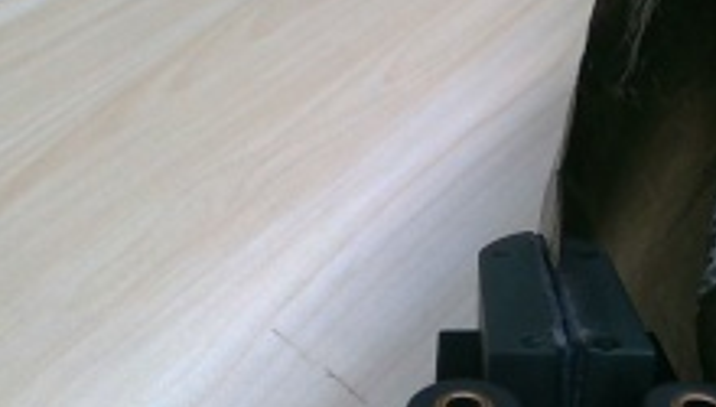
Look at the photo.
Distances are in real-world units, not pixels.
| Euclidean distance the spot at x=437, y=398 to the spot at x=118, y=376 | 0.214 m |
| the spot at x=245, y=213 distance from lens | 0.300 m |
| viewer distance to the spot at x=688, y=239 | 0.115 m |
